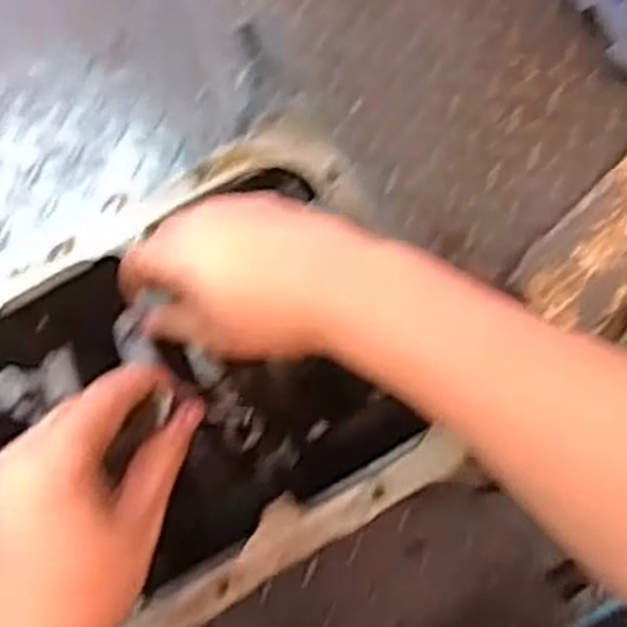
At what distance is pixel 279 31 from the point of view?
85.5 cm

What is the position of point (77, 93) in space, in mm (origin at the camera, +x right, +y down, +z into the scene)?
(-214, -207, 891)

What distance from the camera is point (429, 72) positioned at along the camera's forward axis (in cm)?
81.8

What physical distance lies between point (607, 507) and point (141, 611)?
266mm

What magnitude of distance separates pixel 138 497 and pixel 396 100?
507 mm

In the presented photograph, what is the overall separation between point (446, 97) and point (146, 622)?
50.9 centimetres

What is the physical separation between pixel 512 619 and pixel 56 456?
0.45 m

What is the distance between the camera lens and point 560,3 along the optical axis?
805 mm

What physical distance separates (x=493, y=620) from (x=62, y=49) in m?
0.64

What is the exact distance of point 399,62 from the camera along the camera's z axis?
0.83 meters

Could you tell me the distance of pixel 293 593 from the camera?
2.533 feet

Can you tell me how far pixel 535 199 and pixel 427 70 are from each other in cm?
15.7

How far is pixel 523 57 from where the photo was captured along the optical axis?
0.81m

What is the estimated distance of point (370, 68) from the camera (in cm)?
83.2

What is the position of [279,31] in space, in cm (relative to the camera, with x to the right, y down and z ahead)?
(-3.0, -26.4, 85.5)

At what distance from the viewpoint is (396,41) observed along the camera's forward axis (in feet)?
2.73

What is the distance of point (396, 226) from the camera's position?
2.640 ft

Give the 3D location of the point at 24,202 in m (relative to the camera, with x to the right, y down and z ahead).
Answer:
(-0.253, -0.103, 0.877)
